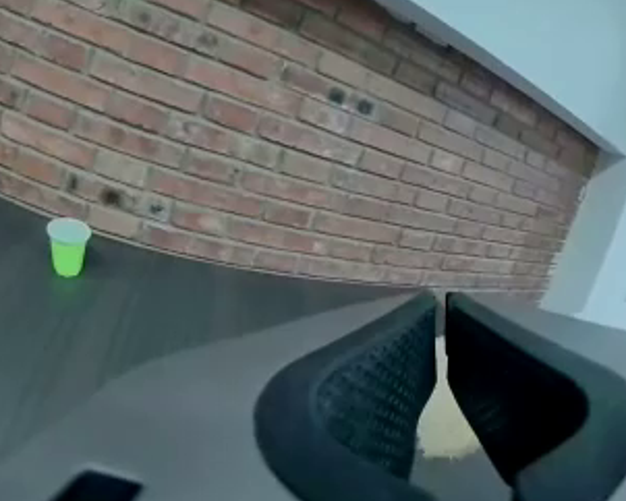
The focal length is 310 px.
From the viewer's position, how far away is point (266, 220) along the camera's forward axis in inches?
31.70

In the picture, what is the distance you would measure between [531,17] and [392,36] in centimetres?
39.4

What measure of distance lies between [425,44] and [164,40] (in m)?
0.618

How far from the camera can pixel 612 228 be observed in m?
0.964

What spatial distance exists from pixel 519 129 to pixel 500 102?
0.139 m

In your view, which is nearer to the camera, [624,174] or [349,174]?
[349,174]

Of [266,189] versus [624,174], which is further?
[624,174]

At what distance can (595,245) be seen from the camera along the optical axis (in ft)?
3.414

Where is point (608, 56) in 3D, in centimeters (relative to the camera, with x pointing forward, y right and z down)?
(60.3, 98.2, -62.5)

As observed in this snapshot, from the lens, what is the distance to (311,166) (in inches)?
30.01

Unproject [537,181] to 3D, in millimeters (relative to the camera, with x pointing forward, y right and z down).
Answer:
(955, 826, -221)

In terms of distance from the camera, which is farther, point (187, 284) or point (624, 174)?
point (624, 174)

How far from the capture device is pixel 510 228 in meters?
1.024

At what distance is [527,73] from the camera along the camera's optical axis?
592 millimetres

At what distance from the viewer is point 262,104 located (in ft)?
2.214

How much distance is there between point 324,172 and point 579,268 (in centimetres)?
123.9

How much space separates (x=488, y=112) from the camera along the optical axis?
778 millimetres

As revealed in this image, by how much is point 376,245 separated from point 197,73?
0.620 metres

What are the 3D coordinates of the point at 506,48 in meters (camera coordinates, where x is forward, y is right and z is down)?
(0.553, 0.449, -0.485)

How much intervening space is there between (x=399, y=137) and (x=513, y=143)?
0.445 meters

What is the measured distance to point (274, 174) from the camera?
756 mm
